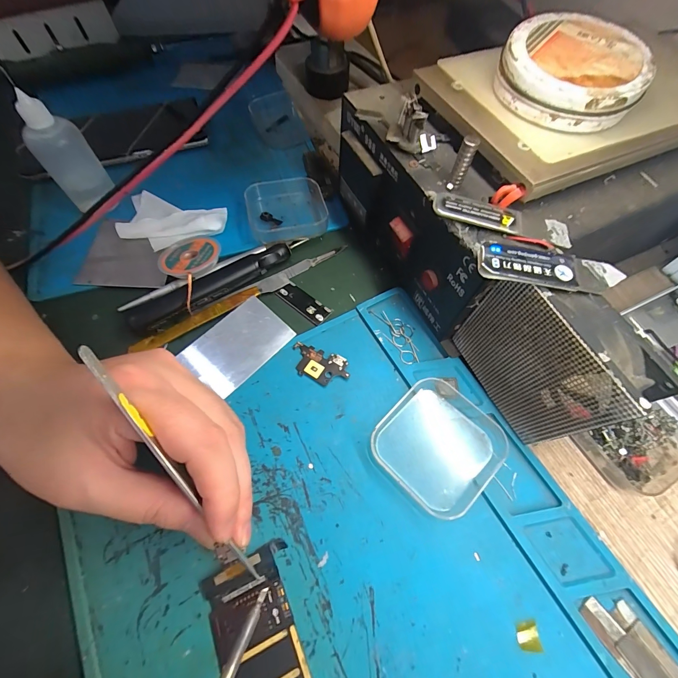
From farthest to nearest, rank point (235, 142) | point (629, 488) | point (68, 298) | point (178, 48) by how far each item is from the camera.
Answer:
1. point (178, 48)
2. point (235, 142)
3. point (68, 298)
4. point (629, 488)

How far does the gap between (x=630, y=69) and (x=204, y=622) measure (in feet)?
1.130

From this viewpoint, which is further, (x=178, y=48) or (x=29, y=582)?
(x=178, y=48)

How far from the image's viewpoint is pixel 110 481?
0.140 m

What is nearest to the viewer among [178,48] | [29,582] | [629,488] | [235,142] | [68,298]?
[29,582]

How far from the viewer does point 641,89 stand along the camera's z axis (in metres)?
0.159

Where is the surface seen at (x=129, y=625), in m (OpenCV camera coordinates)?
(-0.101, 0.138, 0.157)

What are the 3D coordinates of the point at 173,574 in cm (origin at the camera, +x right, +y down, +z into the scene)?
(-8.5, 12.1, 16.7)

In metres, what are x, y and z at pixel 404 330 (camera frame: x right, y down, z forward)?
(0.047, -0.006, 0.235)

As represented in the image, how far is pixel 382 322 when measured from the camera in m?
0.238

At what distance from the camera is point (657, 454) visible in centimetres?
20.6

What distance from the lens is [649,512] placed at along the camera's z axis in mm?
191

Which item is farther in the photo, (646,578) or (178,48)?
(178,48)

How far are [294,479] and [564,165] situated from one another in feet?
0.715

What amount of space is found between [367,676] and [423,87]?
12.38 inches

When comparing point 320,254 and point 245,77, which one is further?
point 320,254

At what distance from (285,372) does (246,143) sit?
0.240 metres

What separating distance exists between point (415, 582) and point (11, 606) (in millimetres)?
200

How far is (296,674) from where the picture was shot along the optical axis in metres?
0.150

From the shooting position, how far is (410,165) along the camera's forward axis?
18.7cm

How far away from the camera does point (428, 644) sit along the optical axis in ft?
0.518

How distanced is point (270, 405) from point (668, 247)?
1.117 ft

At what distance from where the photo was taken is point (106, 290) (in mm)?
243
